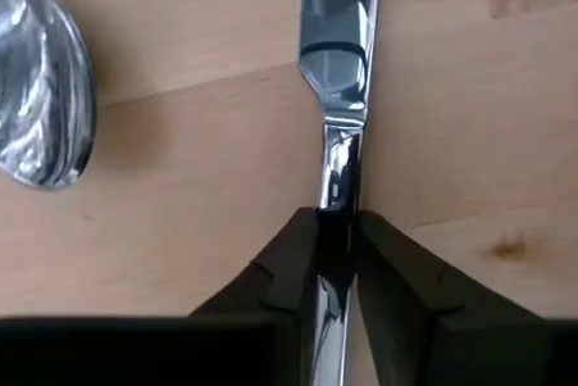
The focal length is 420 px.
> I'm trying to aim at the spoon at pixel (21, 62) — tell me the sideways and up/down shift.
left by 6.8cm, then up by 4.4cm
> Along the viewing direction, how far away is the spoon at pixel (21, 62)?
8.6cm
